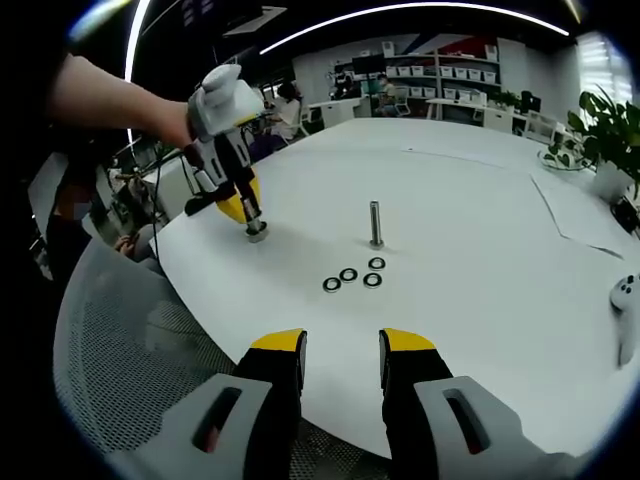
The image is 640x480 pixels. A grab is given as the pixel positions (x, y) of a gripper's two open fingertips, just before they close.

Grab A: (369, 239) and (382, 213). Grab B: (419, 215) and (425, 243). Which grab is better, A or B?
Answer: A

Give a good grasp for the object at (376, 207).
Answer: [[364, 226], [387, 225]]

